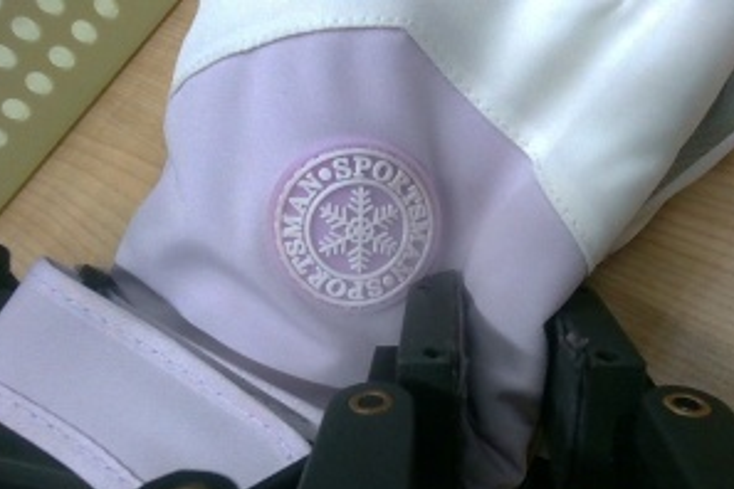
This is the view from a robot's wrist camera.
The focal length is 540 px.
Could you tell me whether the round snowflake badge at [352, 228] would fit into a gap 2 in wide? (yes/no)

Yes.

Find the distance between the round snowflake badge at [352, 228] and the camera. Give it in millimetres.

91

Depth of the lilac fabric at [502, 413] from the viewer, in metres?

0.093

